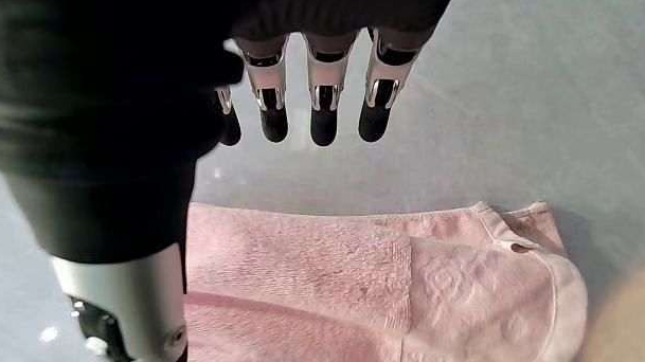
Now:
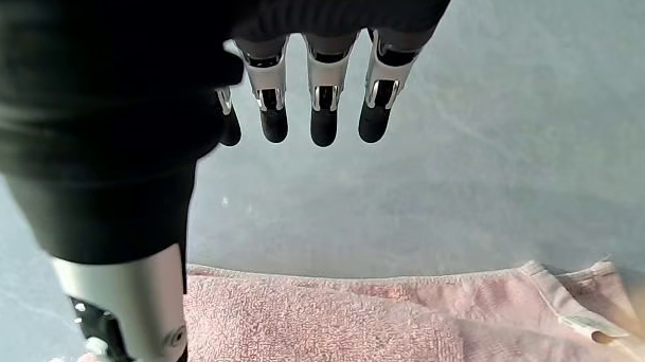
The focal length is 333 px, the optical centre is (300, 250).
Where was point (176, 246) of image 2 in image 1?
on the gripper
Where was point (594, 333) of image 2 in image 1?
[513, 245]
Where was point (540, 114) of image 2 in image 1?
[495, 78]
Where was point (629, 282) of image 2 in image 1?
[560, 220]
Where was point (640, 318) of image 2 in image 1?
[567, 248]
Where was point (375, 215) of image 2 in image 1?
[355, 162]
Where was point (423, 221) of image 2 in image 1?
[394, 168]
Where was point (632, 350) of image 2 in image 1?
[540, 256]
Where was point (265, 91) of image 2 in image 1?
on the gripper
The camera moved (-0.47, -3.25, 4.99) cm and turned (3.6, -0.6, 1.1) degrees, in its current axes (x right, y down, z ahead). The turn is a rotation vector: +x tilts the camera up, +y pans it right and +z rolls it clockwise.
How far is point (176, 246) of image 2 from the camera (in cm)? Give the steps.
Match in image 1: it moves with the camera, so can't triangulate
Depth ≈ 6.7 cm
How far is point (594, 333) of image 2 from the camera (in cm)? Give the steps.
Match in image 1: (513, 245)
Lens distortion: small
Without the rotation = (513, 245) rotated by (-3.6, 0.6, -1.1) degrees = (518, 262)
Disparity in x = 518 - 594 = -76 px
Pixels from centre = 518 - 300 = 218 px
Depth = (focal length * move right - pixels from centre * move ahead) / disparity = (333 * (-0.47) - 218 * 4.99) / (-76) = (-156.51 - 1087.82) / (-76) = -1244.33 / (-76) = 16.4 cm
